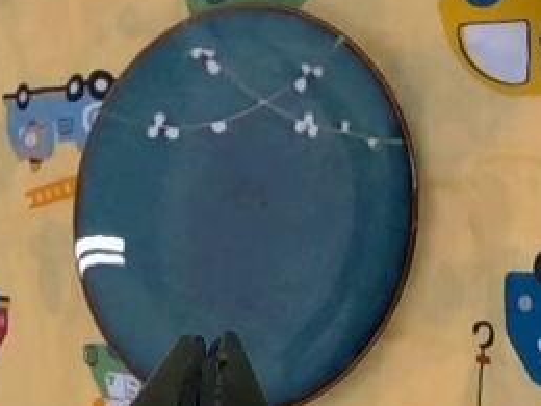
Q: The surface at x=113, y=134 further away than the surface at x=448, y=123? Yes or no?
A: Yes
Q: Hey, which is nearer the camera, the surface at x=375, y=263 or the surface at x=9, y=11?
A: surface at x=375, y=263
Q: Okay, the surface at x=161, y=123 versus the surface at x=371, y=203: which one's closer to the camera?
A: surface at x=371, y=203
Q: Estimate depth: the surface at x=275, y=336. Answer in mm.
A: 419
